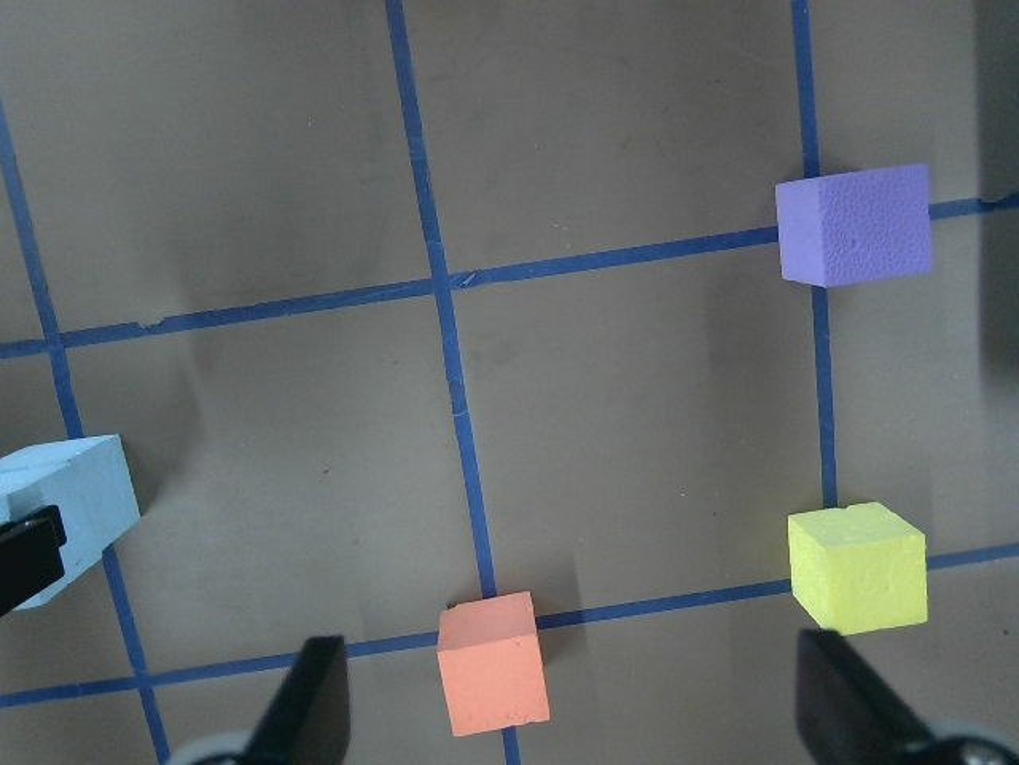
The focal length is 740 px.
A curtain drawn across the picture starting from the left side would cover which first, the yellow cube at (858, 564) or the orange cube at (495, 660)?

the orange cube

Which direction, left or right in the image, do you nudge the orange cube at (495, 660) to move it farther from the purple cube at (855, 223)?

left

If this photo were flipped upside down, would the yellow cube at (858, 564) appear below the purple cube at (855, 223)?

no

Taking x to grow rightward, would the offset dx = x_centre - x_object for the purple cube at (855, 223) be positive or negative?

negative

